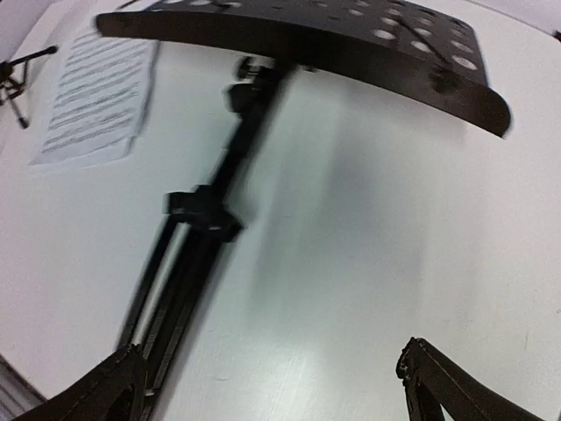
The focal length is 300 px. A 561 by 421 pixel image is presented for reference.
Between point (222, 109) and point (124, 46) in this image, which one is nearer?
point (222, 109)

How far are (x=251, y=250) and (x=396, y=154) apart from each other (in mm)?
167

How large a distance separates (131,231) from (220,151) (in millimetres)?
126

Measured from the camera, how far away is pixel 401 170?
0.883 feet

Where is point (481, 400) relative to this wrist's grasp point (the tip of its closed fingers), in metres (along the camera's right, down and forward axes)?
(0.052, -0.005, -0.041)

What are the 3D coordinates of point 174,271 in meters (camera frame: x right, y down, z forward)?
(-0.086, 0.052, 0.248)

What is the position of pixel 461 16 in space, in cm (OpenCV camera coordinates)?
(26.8, -27.9, 31.1)

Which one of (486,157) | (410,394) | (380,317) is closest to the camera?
(410,394)

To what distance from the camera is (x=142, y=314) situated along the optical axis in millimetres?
259

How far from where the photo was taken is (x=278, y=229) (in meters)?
0.272

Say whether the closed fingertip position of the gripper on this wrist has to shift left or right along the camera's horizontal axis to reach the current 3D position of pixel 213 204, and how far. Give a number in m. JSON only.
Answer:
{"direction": "left", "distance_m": 0.050}

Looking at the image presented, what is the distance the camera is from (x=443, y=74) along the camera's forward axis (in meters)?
0.147

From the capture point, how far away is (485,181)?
0.254 metres

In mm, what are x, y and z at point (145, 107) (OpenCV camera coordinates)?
(-158, -127, 331)

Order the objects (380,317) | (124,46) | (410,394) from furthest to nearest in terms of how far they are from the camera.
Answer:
(124,46), (380,317), (410,394)

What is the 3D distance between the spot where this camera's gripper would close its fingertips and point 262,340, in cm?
16.7

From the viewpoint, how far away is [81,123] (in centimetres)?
34.4

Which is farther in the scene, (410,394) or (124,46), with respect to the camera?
(124,46)

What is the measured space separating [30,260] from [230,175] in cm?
30.2

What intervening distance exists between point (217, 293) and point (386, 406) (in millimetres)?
186

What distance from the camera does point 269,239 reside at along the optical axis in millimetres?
270

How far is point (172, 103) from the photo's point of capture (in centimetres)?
32.6

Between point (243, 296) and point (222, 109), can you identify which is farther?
point (222, 109)

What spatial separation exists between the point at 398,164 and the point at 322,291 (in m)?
0.140

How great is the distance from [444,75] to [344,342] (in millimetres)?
217

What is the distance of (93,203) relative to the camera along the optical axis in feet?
1.010

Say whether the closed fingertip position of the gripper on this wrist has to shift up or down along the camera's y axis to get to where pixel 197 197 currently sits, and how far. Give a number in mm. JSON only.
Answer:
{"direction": "up", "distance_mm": 63}
